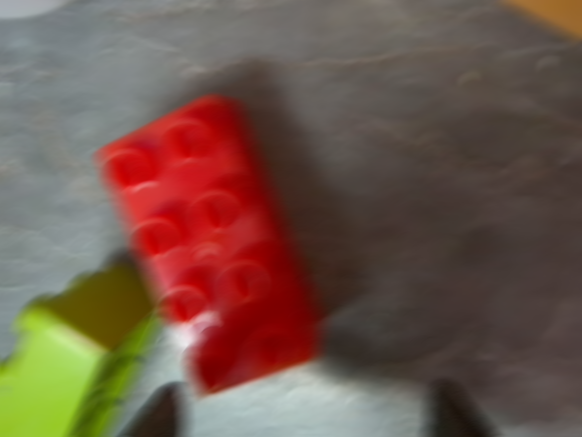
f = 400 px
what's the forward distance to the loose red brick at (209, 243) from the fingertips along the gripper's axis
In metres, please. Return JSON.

{"value_m": 0.018}

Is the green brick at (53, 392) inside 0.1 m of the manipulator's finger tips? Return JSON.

{"value": true}

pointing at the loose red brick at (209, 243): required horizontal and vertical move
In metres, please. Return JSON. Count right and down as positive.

{"right_m": -0.020, "down_m": -0.032}

